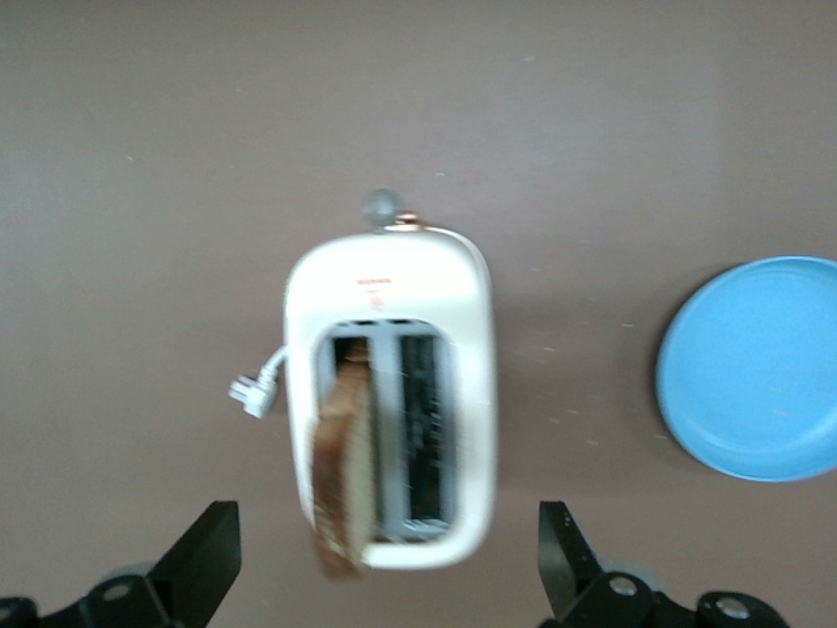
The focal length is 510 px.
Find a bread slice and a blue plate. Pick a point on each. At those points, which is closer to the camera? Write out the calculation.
Bread slice: pixel (344, 454), depth ≈ 25.3 cm
Blue plate: pixel (748, 353), depth ≈ 44.4 cm
Comparison: 25.3 < 44.4
Closer to the camera: bread slice
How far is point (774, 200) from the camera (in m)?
0.428
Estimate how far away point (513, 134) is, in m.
0.438
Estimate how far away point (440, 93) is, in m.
0.438
